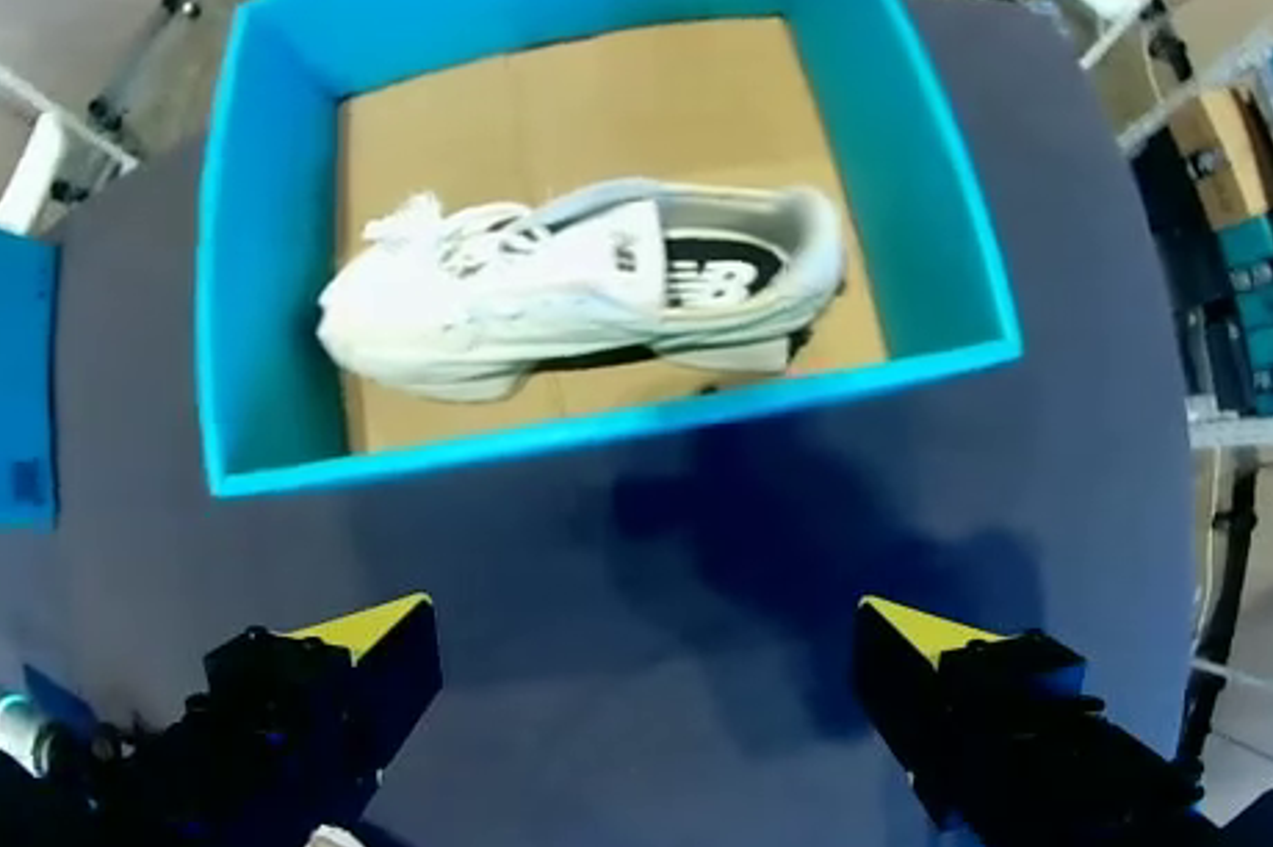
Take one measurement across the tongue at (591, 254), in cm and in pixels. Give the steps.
Physical size ≈ 5.2 cm
Endpoints: (549, 254), (662, 254)
Apparent size = 662 - 549 = 113 px
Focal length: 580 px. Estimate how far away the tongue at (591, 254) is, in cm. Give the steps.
Distance = focal length · physical size / apparent size = 580 · 5.2 / 113 = 26.7 cm
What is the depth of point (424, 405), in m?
0.351
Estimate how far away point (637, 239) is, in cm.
25.4
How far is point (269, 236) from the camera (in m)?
0.279
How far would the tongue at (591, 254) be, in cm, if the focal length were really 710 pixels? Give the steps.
Distance = focal length · physical size / apparent size = 710 · 5.2 / 113 = 32.7 cm
